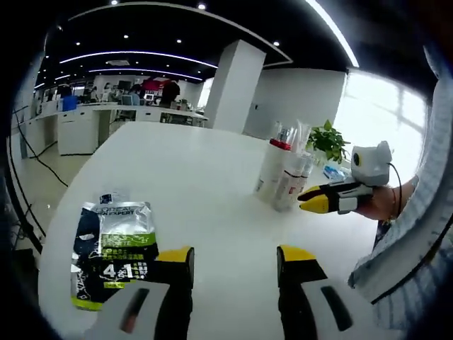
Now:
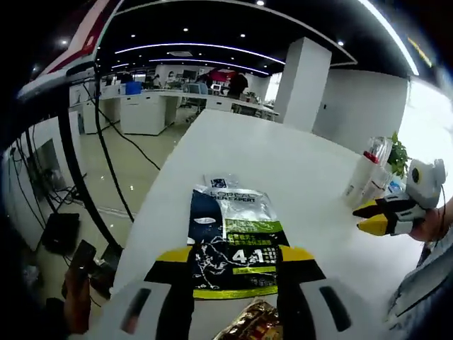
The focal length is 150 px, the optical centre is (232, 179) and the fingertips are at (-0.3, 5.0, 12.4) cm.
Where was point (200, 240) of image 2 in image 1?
[81, 255]
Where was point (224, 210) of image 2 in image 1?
[101, 225]
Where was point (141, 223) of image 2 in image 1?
[47, 241]
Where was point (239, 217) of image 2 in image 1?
[114, 232]
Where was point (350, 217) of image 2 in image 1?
[266, 212]
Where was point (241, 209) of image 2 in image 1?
[117, 223]
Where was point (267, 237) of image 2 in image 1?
[140, 251]
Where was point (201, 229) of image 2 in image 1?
[83, 245]
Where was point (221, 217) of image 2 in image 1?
[99, 232]
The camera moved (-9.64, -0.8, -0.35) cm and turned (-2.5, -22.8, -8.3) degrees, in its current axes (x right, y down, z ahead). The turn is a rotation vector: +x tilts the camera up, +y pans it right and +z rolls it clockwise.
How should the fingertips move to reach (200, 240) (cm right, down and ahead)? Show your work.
In image 1: (81, 255)
Lens distortion: too large to triangulate
Depth ≈ 14.5 cm
Right of the camera ≈ -3.4 cm
Down from the camera ≈ 6.4 cm
Offset = (right, down, depth) − fingertips = (-3.4, 6.4, 14.5) − (-0.3, 5.0, 12.4) = (-3.1, 1.4, 2.1) cm
Between the fingers? no
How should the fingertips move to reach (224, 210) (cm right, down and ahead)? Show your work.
In image 1: (101, 225)
Lens distortion: too large to triangulate
Depth ≈ 18.9 cm
Right of the camera = (x − centre x) × depth / focal length = (224 − 232) × 18.9 / 150 = -1.0 cm
Down from the camera = (y − centre y) × depth / focal length = (210 − 179) × 18.9 / 150 = 3.9 cm
Offset = (right, down, depth) − fingertips = (-1.0, 3.9, 18.9) − (-0.3, 5.0, 12.4) = (-0.7, -1.1, 6.5) cm
Between the fingers? no
